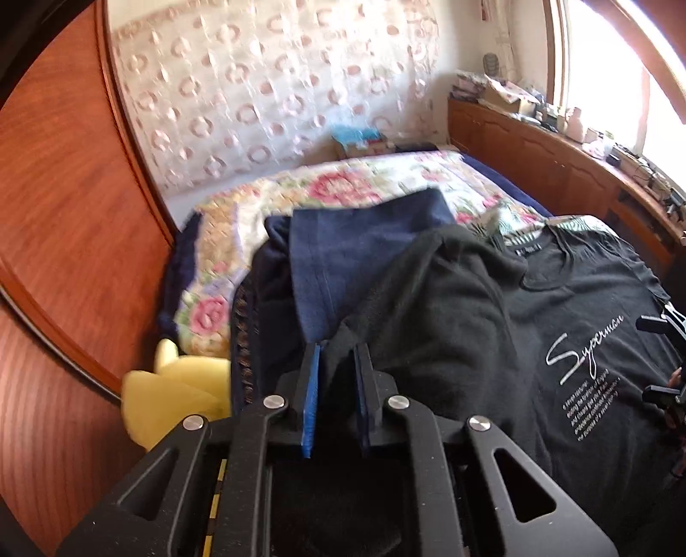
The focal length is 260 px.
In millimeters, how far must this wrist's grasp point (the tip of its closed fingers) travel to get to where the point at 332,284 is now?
50

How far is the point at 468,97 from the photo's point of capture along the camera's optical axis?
4.621 ft

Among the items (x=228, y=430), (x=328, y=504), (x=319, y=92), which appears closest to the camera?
(x=228, y=430)

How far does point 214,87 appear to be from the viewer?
1.154 metres

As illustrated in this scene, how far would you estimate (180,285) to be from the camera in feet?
2.106

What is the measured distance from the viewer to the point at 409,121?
1.637m

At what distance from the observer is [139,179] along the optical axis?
0.676 meters

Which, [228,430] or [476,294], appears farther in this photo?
[476,294]

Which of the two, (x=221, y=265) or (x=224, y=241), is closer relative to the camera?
(x=221, y=265)

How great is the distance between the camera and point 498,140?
4.373 feet

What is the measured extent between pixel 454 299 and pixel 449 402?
0.202 feet

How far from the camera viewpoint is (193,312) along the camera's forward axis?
55.3cm

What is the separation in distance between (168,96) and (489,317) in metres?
1.905

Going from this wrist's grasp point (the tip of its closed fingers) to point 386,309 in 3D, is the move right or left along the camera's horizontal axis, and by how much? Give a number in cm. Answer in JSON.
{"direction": "right", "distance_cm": 2.7}

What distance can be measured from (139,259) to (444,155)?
1.471 m

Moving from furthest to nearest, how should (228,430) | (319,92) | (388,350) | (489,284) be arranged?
(319,92), (489,284), (388,350), (228,430)

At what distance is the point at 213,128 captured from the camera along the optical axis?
1354 mm

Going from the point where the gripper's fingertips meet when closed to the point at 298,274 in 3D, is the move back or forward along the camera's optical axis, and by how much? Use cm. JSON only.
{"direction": "forward", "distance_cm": 4.1}

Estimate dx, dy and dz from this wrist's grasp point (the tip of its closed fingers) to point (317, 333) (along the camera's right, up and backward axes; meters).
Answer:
(-0.010, 0.010, -0.014)

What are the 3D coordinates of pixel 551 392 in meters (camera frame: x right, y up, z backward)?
(0.199, -0.096, -0.172)

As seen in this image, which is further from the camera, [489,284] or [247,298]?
[247,298]

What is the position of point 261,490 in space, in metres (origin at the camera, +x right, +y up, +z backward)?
(-0.016, -0.044, -0.044)

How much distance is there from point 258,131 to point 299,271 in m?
1.734

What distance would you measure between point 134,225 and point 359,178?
889mm

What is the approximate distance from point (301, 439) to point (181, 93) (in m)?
1.878

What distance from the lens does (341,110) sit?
152.8cm

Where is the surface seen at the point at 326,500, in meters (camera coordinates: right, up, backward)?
(-0.004, -0.092, -0.088)
